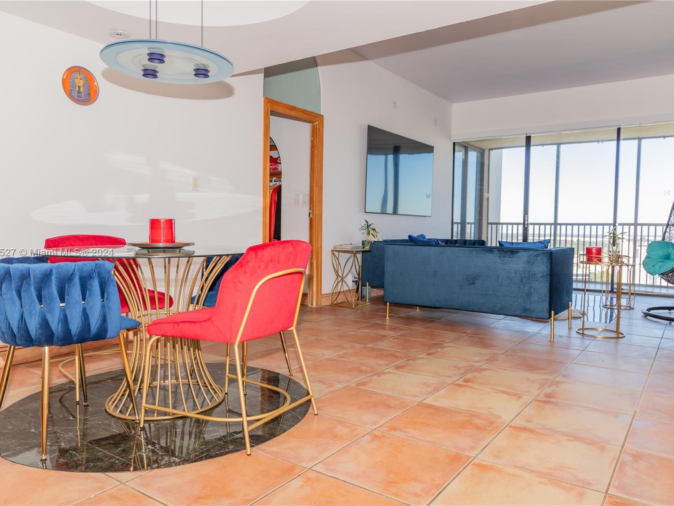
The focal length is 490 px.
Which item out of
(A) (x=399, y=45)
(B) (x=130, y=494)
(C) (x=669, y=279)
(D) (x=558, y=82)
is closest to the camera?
(B) (x=130, y=494)

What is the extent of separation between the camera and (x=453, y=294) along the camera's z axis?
14.5 feet

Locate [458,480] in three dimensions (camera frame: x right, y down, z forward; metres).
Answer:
(0.44, 0.82, 1.75)

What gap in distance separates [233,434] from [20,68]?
9.00 feet

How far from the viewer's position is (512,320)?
491 cm

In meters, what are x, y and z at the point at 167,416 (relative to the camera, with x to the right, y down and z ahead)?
(-0.81, 0.78, 2.33)

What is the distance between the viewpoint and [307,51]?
374 centimetres

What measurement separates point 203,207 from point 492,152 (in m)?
5.75

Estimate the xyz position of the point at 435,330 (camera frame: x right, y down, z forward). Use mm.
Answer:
(899, 706, 4418)

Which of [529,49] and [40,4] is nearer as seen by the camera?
[40,4]

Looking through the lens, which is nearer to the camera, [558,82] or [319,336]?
[319,336]

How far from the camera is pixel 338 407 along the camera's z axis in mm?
2469

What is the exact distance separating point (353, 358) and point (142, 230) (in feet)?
6.42

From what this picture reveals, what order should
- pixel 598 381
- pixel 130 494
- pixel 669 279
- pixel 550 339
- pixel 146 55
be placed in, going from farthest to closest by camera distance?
pixel 669 279 > pixel 550 339 > pixel 598 381 > pixel 146 55 > pixel 130 494

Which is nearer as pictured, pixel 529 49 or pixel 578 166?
pixel 529 49

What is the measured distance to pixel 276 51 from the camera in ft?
12.2

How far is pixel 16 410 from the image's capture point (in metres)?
2.41

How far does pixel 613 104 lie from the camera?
7064 millimetres

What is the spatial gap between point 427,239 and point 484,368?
7.84 feet

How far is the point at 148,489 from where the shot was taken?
169 centimetres

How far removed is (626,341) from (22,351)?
4590 millimetres

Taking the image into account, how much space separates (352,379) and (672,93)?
6.58 meters

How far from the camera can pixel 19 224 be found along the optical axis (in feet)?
10.5
